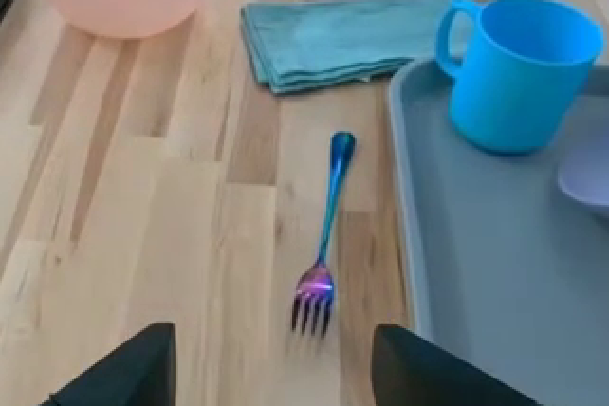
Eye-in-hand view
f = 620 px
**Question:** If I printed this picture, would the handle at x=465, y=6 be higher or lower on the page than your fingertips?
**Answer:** higher

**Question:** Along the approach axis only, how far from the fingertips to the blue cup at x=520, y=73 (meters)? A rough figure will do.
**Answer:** about 0.35m

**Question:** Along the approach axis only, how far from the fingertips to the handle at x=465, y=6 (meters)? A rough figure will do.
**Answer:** about 0.41m

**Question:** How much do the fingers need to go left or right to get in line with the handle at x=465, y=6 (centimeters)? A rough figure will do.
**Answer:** right: 17cm

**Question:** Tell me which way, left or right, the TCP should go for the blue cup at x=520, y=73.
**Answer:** right

